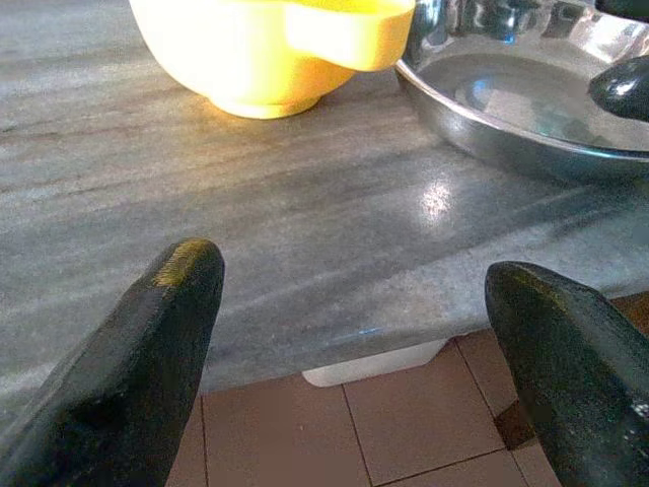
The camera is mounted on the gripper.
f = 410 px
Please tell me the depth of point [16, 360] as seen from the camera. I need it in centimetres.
10.6

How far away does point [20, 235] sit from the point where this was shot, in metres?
0.133

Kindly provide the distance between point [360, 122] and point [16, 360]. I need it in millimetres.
150

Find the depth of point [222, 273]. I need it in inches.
4.0

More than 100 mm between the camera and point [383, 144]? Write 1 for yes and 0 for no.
1

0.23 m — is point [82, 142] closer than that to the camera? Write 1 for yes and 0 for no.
1

